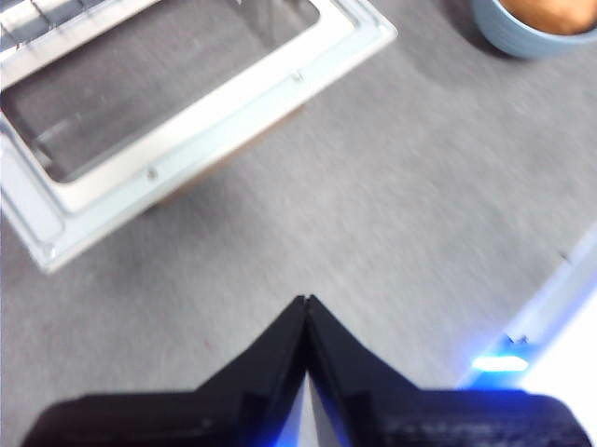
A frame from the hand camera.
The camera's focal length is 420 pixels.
Prompt: Suppose a camera move to centre the blue bowl at (515, 37) is too large. Which side of centre will the blue bowl at (515, 37) end up on, left or right? Answer in JSON.
Response: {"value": "left"}

Prompt: Turn this picture through a half turn: is the blue bowl at (515, 37) then on the left or right of it? Answer in JSON.
Response: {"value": "left"}

Prompt: Suppose the image is mirrored so that its top and bottom trade places. Is the potato at (550, 16) then on the right or left side? Answer in JSON.
Response: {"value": "right"}

